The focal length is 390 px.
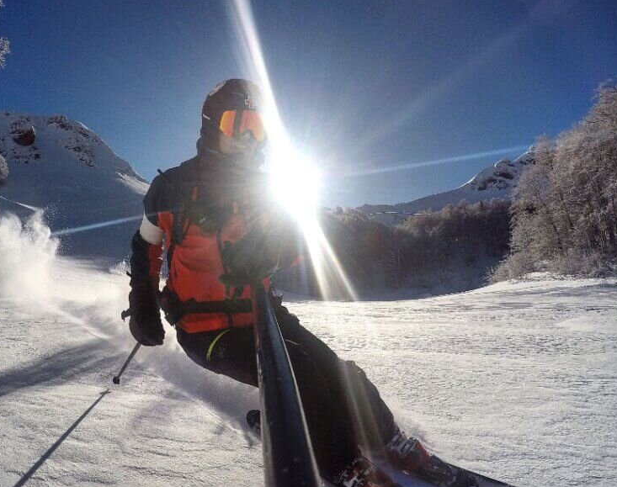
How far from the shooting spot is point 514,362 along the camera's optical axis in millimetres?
3698

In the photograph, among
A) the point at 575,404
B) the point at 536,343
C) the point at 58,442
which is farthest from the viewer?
the point at 536,343

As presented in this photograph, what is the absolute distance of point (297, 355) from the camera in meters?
1.98

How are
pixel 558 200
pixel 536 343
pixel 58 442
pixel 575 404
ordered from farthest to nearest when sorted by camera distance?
pixel 558 200
pixel 536 343
pixel 575 404
pixel 58 442

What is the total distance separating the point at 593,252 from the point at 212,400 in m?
21.1

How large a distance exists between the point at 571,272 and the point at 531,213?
1682 centimetres

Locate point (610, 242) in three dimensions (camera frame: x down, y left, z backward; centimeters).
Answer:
(-4, -1618, -2349)

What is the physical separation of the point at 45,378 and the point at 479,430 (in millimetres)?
2521

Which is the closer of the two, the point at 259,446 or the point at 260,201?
the point at 259,446

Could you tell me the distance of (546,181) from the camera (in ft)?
89.9

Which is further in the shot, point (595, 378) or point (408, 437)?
point (595, 378)

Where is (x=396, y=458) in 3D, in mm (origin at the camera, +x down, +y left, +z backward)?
(1015, -401, -1908)

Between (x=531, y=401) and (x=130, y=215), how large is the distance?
131 ft

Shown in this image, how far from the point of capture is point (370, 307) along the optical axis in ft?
34.6

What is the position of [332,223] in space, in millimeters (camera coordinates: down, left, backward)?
(-2505, -2594, -49619)

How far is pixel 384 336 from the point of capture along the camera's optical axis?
17.2 ft

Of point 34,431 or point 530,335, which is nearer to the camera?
point 34,431

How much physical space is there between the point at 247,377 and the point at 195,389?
0.69m

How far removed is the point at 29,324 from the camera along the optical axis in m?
3.63

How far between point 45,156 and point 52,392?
65.3 meters

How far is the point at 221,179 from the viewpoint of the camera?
2.68m

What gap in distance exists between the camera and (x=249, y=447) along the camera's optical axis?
1793 mm

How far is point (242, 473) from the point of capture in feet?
5.07
